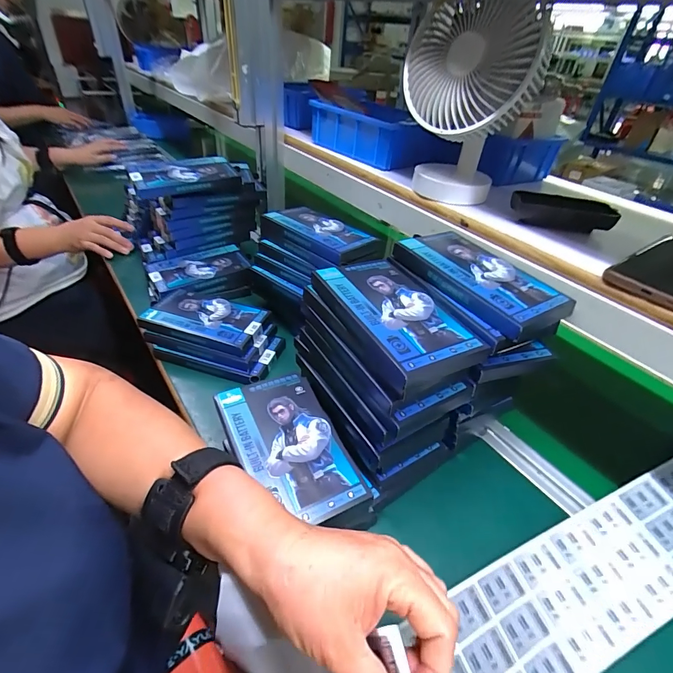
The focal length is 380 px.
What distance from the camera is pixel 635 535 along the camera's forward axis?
36.6 centimetres

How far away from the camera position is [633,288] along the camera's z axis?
0.334 m

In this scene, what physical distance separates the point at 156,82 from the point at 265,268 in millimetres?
904

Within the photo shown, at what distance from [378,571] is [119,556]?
0.175 meters

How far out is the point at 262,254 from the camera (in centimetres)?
58.9

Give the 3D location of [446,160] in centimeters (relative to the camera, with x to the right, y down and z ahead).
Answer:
(15.2, -24.3, 52.1)

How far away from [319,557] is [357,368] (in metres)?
0.179

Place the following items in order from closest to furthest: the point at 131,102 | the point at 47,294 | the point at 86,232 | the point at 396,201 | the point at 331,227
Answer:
the point at 396,201 < the point at 331,227 < the point at 86,232 < the point at 47,294 < the point at 131,102

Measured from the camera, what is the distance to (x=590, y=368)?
0.543 metres

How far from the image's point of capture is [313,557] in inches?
8.27

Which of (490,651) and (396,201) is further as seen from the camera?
(396,201)

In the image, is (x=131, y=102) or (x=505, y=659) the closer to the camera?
(x=505, y=659)

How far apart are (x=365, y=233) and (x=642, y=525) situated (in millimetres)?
481

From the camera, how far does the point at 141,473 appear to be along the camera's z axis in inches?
10.49

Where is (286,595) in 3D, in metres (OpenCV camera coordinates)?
(-0.027, 0.138, 0.201)

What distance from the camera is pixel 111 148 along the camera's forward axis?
103.6 centimetres

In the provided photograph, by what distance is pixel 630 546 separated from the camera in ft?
1.180

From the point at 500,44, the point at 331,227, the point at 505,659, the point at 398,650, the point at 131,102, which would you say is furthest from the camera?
the point at 131,102

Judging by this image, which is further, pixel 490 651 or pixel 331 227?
pixel 331 227

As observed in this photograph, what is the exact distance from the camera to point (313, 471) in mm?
338

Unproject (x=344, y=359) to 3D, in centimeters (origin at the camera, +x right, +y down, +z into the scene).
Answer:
(0.8, 2.3, 37.7)

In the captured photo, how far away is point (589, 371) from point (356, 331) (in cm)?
40.0

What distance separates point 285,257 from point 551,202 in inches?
13.92
